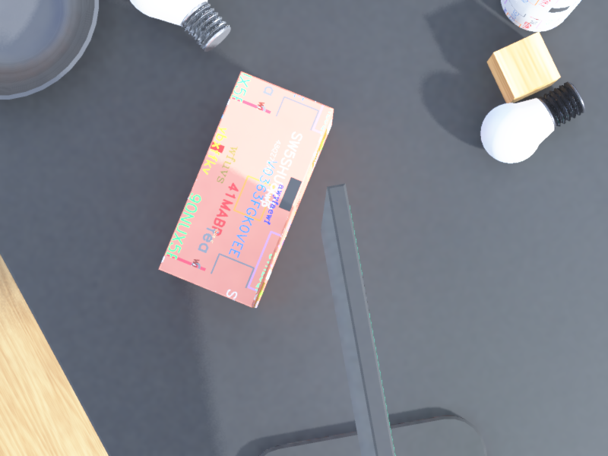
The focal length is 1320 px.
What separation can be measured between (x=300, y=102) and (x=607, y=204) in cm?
24.2

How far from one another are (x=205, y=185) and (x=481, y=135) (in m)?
0.20

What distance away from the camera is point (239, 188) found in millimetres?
877

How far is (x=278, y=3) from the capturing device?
3.163ft

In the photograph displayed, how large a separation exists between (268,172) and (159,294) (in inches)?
5.44

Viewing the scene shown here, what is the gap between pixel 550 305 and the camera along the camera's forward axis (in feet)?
3.11

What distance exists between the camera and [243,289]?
0.87 m

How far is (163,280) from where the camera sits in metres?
0.95

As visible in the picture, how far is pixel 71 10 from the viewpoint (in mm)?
956

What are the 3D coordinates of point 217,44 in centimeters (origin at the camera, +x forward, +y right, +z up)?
(94.4, -6.2, 13.1)

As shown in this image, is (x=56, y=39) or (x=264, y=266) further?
(x=56, y=39)

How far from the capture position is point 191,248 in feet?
2.87

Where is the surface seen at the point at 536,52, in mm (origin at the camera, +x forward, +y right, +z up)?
(925, 163, 123)

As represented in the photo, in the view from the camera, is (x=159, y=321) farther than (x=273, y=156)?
Yes

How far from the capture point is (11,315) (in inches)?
70.31

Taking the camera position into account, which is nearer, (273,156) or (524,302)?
(273,156)

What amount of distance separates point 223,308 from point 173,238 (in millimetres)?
95
